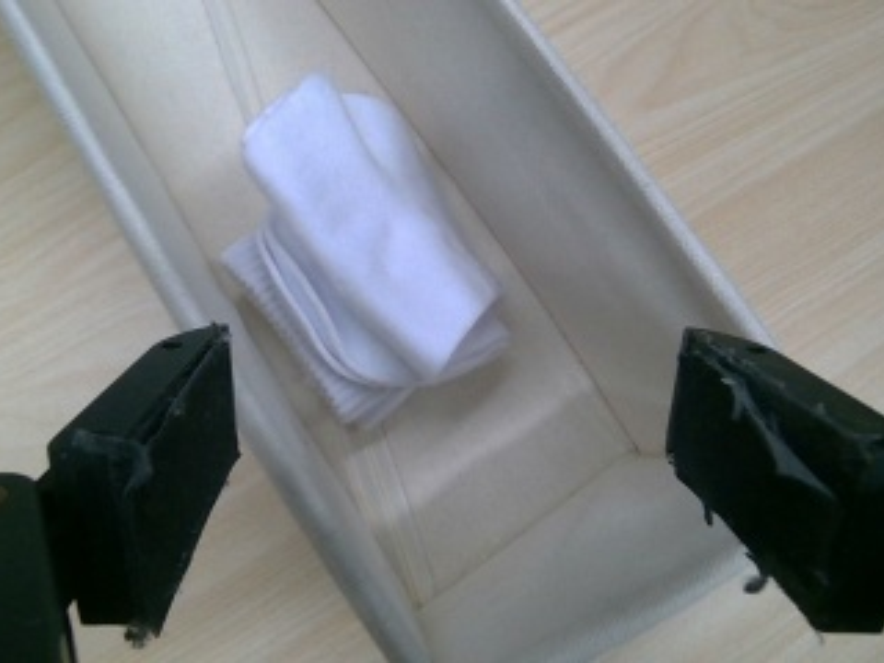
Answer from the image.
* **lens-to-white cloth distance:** 170 millimeters.
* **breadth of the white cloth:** 71 millimeters.
